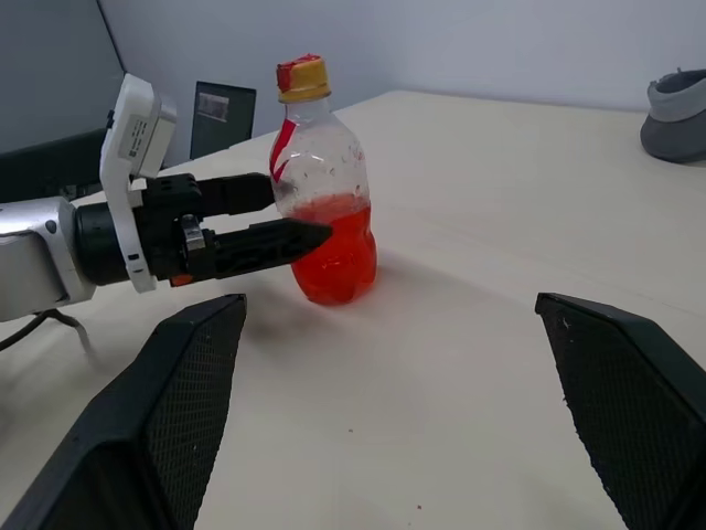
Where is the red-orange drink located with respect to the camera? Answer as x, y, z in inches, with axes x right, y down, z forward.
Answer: (-0.4, 0.2, 12.5)
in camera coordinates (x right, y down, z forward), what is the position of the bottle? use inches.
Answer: (-0.8, -2.7, 10.8)
